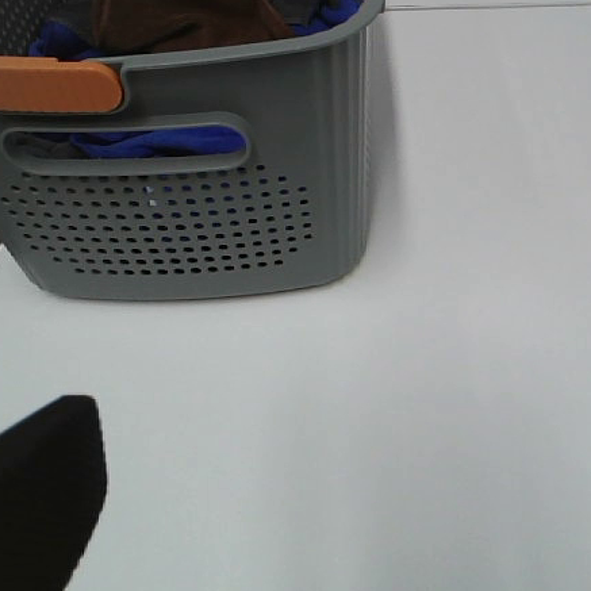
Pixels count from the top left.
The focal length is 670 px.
Getting the fingertips onto the towel seen at (x=168, y=8) requires moving 13.7 centimeters to the left, 7.3 centimeters up and 41.6 centimeters forward.
Measured against the claw, the grey basket seen at (x=208, y=227) lies left.
The scene depth at the grey basket seen at (x=208, y=227) is 38.7 centimeters.
